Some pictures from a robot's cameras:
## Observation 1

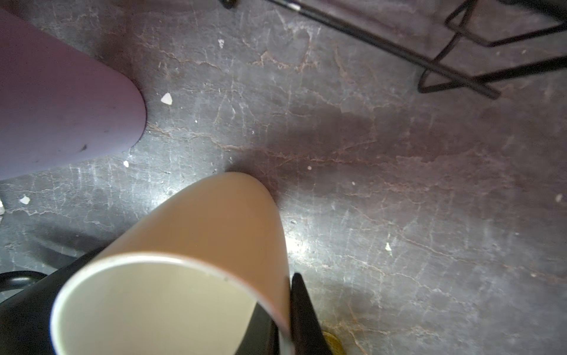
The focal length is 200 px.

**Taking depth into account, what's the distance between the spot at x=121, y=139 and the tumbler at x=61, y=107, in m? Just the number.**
0.049

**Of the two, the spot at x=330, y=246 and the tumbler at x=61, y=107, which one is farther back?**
spot at x=330, y=246

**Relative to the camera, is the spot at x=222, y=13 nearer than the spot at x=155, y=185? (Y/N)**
Y

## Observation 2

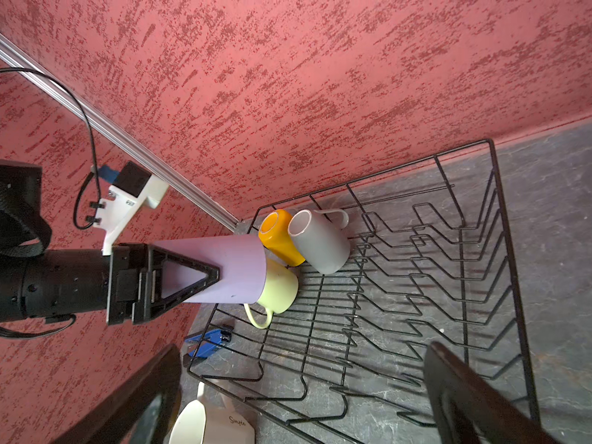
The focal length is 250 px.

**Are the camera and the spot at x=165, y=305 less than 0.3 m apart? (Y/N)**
Y

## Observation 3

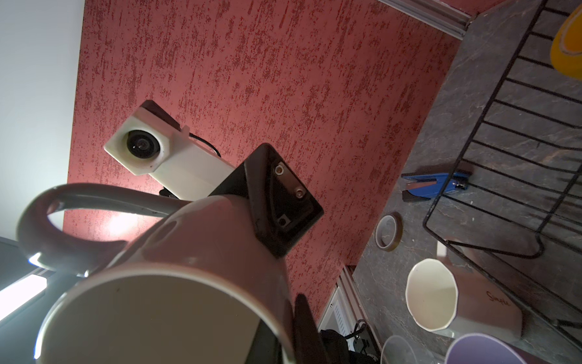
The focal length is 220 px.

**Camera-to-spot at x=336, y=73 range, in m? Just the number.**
0.622

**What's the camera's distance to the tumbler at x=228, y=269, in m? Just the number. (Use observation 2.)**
0.298

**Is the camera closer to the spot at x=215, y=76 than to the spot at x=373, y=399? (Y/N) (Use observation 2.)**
N

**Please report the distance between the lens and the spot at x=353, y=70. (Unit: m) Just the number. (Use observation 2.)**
0.394

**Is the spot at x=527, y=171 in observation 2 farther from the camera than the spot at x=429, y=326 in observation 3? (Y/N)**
Y

